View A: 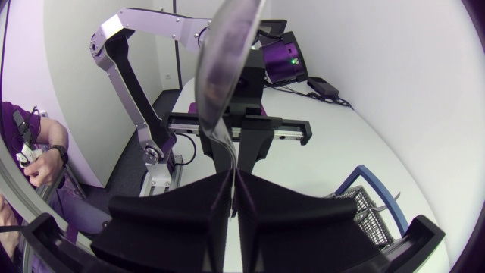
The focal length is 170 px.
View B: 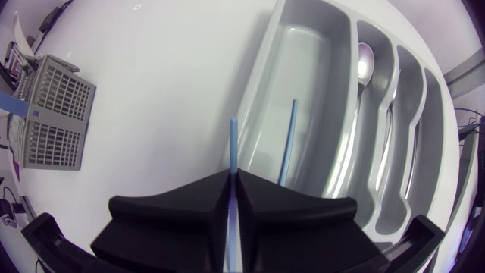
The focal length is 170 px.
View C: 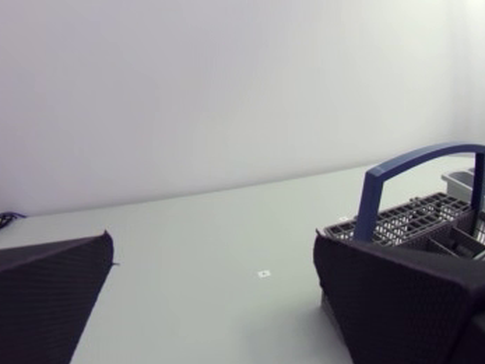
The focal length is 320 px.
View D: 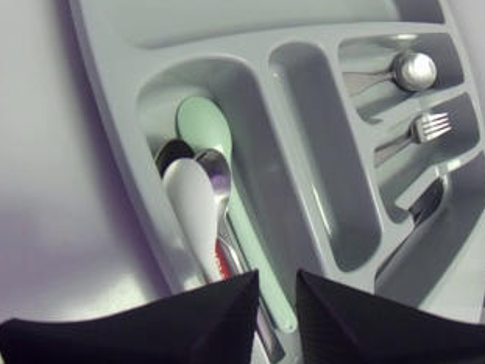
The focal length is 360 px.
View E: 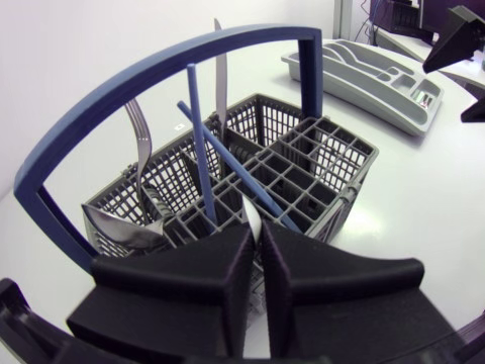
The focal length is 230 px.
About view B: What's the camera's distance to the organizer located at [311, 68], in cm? The depth is 18.2 centimetres.
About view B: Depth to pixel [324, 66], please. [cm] I'd say 18.0 centimetres.
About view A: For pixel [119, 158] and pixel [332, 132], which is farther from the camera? I think pixel [119, 158].
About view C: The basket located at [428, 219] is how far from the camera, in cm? The basket located at [428, 219] sits about 34.8 centimetres away.
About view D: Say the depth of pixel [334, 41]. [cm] Pixel [334, 41] sits about 18.5 centimetres away.
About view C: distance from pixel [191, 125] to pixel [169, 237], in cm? About 29.6 centimetres, straight-line.
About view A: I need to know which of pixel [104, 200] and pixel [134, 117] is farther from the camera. Pixel [104, 200] is more distant.
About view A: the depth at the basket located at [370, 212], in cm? Depth: 24.3 centimetres.
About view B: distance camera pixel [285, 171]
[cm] Depth: 16.4 centimetres.
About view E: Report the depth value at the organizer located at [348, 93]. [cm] About 39.5 centimetres.
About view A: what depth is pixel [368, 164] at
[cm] I'd say 49.2 centimetres.
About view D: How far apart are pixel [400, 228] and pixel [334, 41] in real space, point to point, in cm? About 12.0 centimetres apart.
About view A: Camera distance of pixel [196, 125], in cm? 17.5 centimetres or so.
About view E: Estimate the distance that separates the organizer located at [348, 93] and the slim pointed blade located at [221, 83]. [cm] Close to 31.1 centimetres.
